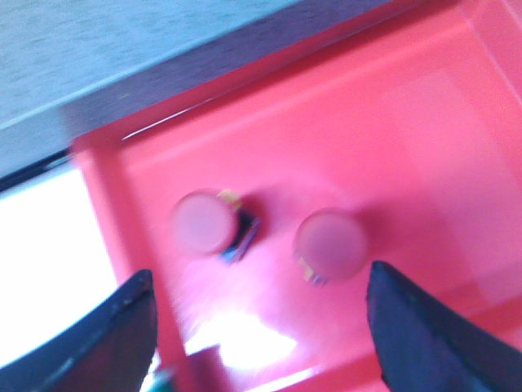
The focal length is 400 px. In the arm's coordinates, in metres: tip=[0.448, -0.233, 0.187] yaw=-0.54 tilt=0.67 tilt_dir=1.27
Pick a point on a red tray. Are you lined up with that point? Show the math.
Red tray: at (392, 126)
Spot straight below the gripper: (311, 301)
Gap right in the image ~ 0.066 m
Gap up in the image ~ 0.114 m
Image right, in the arm's axes = (cos(yaw), sin(yaw)) = (cos(-0.54), sin(-0.54)) = (0.858, -0.514)
Image up, in the arm's axes = (-sin(yaw), cos(yaw)) = (0.514, 0.858)
Move = gap right * image right + gap up * image up = 0.066 * (0.858, -0.514) + 0.114 * (0.514, 0.858) = (0.115, 0.064) m
Target = tip + move = (0.448, -0.233) + (0.115, 0.064) = (0.563, -0.169) m
Length of the move = sqrt(0.115**2 + 0.064**2) = 0.132 m
Lined up (within 0.02 m)? 0.132 >= 0.02, so no
